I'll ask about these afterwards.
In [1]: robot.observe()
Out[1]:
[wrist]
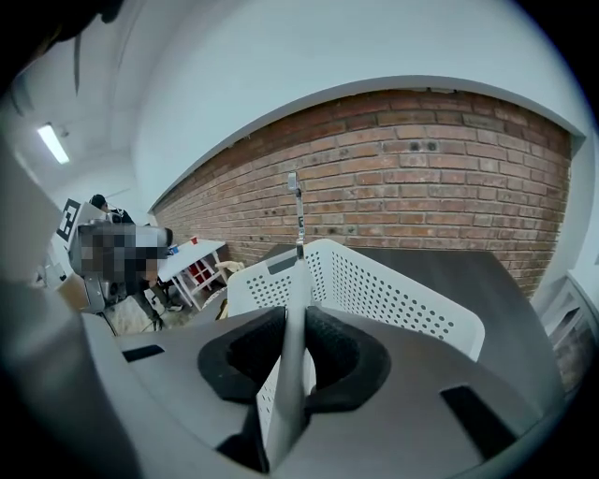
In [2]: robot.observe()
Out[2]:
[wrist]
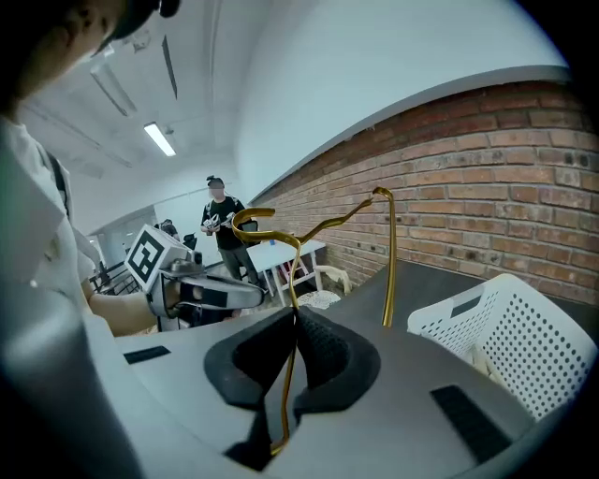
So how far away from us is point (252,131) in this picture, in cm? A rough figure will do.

162

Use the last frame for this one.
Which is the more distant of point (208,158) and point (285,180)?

point (208,158)

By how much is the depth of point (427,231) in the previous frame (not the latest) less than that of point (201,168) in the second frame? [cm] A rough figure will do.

267

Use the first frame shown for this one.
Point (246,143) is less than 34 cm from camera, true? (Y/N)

N

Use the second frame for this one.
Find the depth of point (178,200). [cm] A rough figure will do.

305

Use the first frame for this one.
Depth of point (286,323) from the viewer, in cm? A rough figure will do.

10

